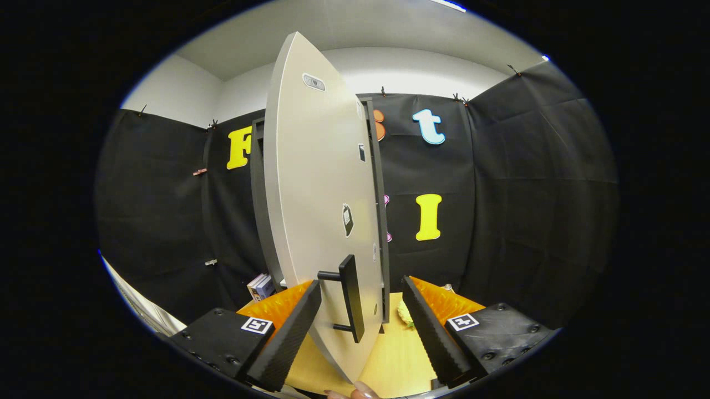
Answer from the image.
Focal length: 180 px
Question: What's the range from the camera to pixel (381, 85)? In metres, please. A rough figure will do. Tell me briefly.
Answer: Approximately 0.88 metres.

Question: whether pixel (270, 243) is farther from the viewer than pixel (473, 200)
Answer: nope

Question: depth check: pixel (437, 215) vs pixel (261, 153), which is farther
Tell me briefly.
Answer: I'd go with pixel (437, 215).

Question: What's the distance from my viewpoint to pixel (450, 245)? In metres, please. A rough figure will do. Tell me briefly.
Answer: Its depth is about 0.94 metres.

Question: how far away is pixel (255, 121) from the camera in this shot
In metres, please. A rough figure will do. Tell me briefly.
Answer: The depth is 0.45 metres.

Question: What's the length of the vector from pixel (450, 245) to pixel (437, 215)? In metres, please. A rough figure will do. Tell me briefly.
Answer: My estimate is 0.23 metres.

